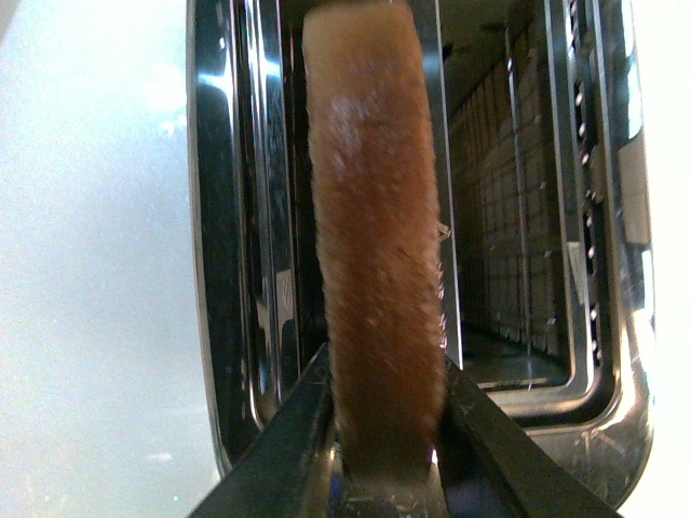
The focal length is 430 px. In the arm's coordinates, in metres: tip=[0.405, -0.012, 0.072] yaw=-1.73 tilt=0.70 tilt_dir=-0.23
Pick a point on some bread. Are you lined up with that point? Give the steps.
Bread: pixel (373, 239)
Spot straight below the gripper: (379, 360)
Offset right in the image ≈ -0.006 m
Offset up in the image ≈ 0.020 m
Image right, in the arm's axes = (cos(yaw), sin(yaw)) = (cos(-1.73), sin(-1.73)) = (-0.159, -0.987)
Image up, in the arm's axes = (-sin(yaw), cos(yaw)) = (0.987, -0.159)
Move = offset right × image right + offset up × image up = -0.006 × (-0.159, -0.987) + 0.020 × (0.987, -0.159) = (0.021, 0.003) m
Target = tip + move = (0.405, -0.012) + (0.021, 0.003) = (0.426, -0.009) m
Length of the move = √(0.021² + 0.003²) = 0.021 m
Lined up (within 0.02 m)? 0.021 ≥ 0.02, so no
